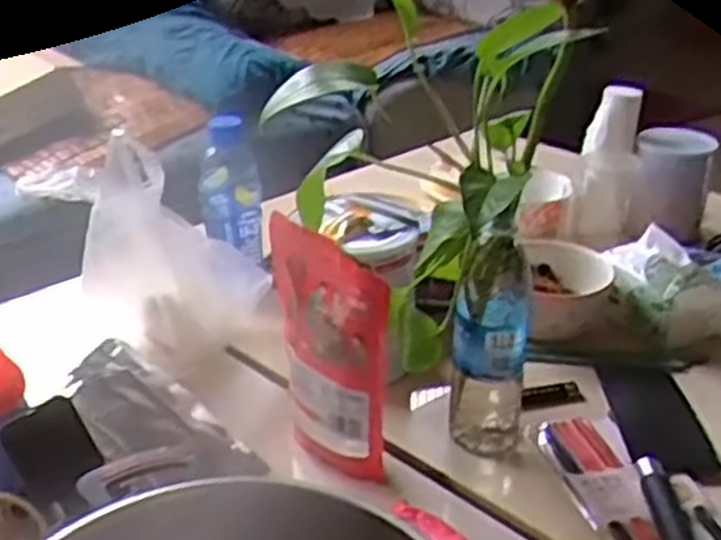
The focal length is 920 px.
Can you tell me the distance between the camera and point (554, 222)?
3.971 ft

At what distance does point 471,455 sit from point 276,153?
1383mm

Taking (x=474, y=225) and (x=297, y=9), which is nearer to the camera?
(x=474, y=225)

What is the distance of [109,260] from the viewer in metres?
0.861

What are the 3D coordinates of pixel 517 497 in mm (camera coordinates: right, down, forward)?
(138, 201, 813)

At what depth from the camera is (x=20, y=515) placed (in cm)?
70.3

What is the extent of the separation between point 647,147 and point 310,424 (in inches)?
26.02

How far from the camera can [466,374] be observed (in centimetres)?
81.2

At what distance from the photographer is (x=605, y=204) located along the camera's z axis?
4.000 feet

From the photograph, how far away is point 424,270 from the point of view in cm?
73.8

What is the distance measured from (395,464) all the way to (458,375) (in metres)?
0.120

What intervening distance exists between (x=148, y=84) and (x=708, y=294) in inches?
52.62

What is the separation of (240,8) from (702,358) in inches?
76.41

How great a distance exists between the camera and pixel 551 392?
0.937 meters

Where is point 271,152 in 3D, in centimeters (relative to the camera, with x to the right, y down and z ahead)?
(-20.4, -27.0, 212.4)

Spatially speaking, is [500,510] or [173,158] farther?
[173,158]

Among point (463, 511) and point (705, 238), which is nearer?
point (463, 511)

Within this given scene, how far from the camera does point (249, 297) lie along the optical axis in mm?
1001

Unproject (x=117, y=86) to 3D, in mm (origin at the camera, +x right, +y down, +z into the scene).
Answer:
(-531, -399, 2017)

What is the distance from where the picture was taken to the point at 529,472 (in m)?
0.812

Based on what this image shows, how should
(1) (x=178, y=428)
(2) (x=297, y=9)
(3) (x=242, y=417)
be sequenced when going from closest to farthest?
(1) (x=178, y=428) → (3) (x=242, y=417) → (2) (x=297, y=9)

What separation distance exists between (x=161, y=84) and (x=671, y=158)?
1.162m

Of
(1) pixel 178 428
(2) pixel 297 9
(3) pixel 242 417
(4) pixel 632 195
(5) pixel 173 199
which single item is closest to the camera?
(1) pixel 178 428
